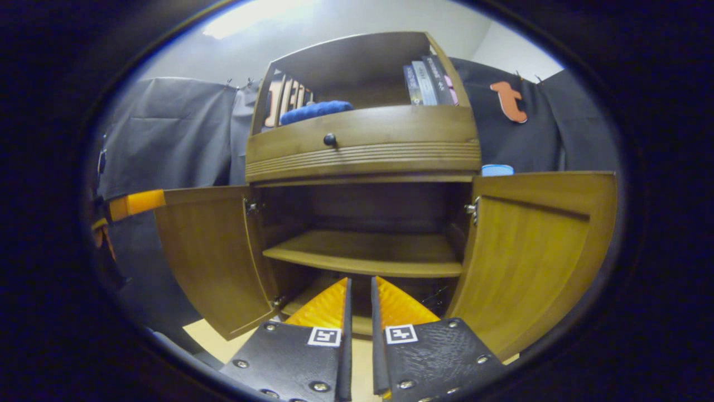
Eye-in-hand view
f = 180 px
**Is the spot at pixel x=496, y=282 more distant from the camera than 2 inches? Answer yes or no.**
Yes.

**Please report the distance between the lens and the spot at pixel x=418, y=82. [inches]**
It's roughly 13.3 inches from the lens.

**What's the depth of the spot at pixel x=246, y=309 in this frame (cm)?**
Roughly 29.4 centimetres.

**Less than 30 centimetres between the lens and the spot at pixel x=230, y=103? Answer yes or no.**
No.

